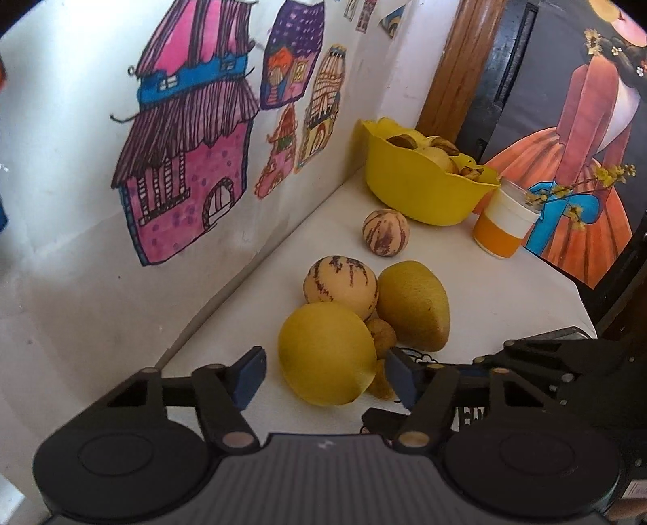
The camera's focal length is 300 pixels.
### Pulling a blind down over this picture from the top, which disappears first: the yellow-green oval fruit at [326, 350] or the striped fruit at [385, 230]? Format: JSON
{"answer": "the striped fruit"}

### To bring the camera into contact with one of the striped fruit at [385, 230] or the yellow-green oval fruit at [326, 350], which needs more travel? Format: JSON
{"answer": "the striped fruit"}

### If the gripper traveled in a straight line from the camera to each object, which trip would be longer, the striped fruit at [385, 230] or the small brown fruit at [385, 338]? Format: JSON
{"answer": "the striped fruit"}

